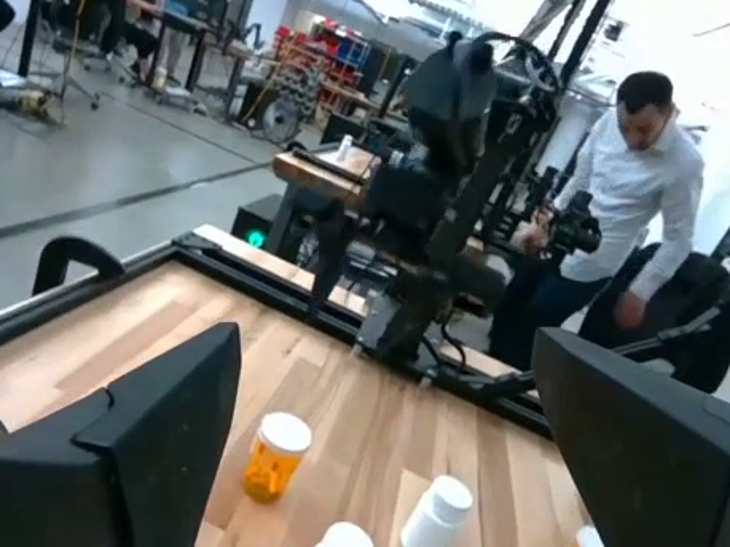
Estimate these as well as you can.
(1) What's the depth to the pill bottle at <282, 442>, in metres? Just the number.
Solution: 0.431
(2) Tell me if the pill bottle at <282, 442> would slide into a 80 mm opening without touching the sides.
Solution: yes
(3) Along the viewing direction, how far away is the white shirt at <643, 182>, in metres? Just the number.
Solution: 1.788
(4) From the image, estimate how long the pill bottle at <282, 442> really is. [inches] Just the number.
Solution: 3.1
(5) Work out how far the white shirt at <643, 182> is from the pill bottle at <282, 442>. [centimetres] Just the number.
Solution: 179.0
